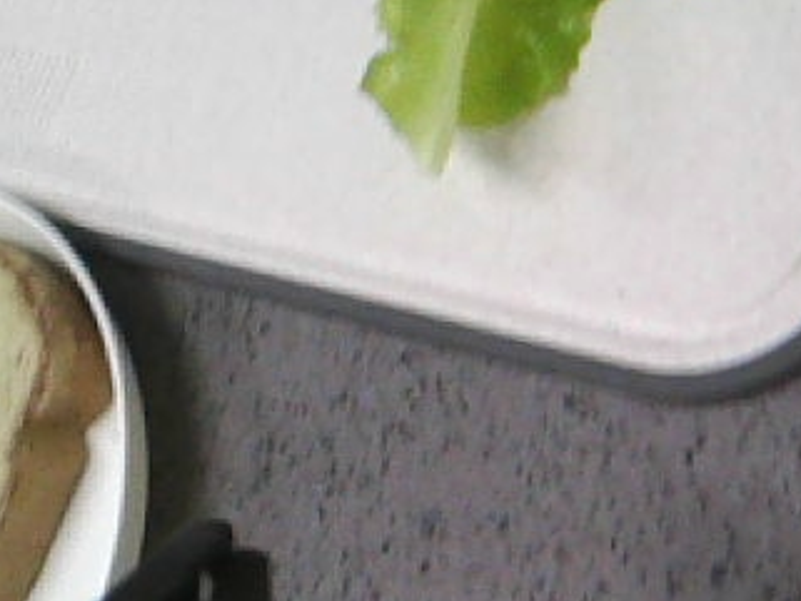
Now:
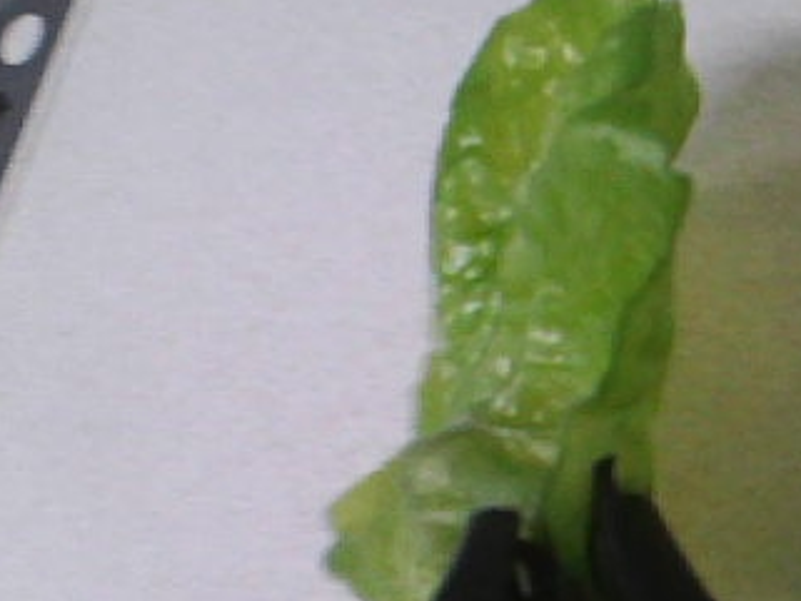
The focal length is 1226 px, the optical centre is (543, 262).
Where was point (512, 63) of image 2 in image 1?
out of view
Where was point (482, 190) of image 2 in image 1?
out of view
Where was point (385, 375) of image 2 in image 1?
out of view
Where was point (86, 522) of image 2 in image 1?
out of view
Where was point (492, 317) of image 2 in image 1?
out of view
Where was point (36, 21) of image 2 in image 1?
out of view
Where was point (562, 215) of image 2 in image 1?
out of view
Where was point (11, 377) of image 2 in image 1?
out of view
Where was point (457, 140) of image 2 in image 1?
out of view
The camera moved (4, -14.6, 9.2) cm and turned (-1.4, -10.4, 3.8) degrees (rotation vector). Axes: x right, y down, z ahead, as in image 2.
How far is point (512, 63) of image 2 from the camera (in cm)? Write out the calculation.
Same point in image 1: out of view, so can't triangulate
Depth ≈ 15.0 cm
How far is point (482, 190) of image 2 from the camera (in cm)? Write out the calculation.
Same point in image 1: out of view, so can't triangulate
Depth ≈ 14.8 cm
